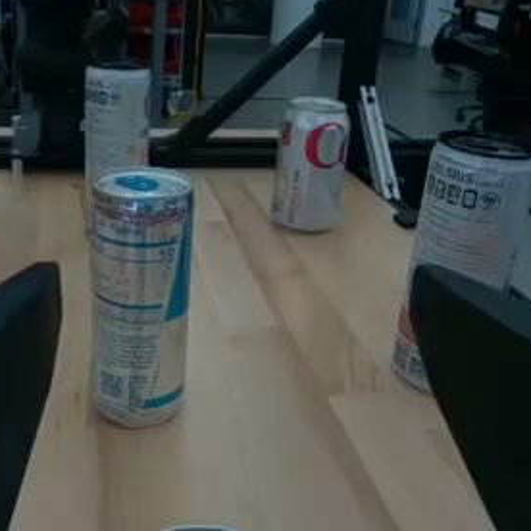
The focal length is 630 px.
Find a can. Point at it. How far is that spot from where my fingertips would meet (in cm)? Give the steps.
Where the fingertips would meet: at (252, 299), depth ≈ 11.0 cm
Can: at (141, 195), depth ≈ 31.0 cm
Ahead = object depth - fingertip depth = 31.0 - 11.0 = 20.0 cm
Right of the fingertips ≈ -3.7 cm
Down from the fingertips ≈ -1.7 cm
Total distance = √(ahead² + right² + down²) = √(20.0² + (-3.7)² + (-1.7)²) = 20.4 cm
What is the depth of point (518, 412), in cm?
8.2
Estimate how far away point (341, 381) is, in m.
0.40
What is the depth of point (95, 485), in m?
0.30
